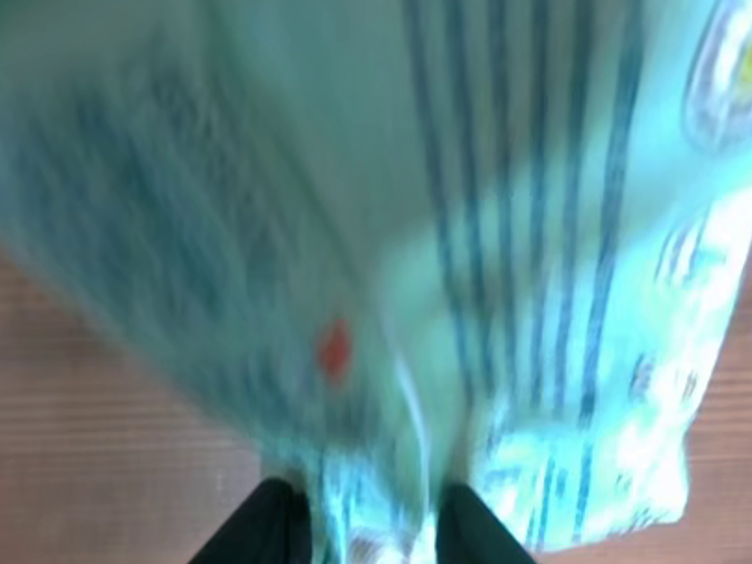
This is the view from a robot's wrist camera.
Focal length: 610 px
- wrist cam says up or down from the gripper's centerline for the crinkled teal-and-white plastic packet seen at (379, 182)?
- The answer is up.
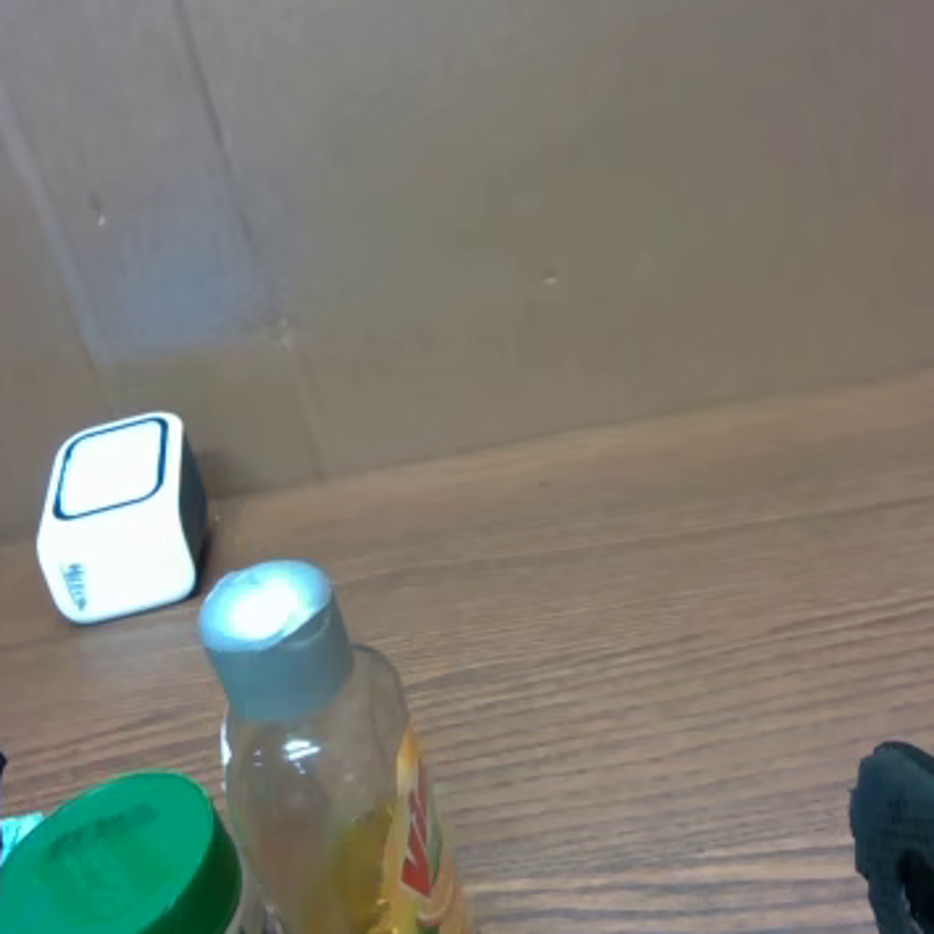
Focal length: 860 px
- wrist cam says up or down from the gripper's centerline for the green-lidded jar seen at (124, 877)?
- The answer is down.
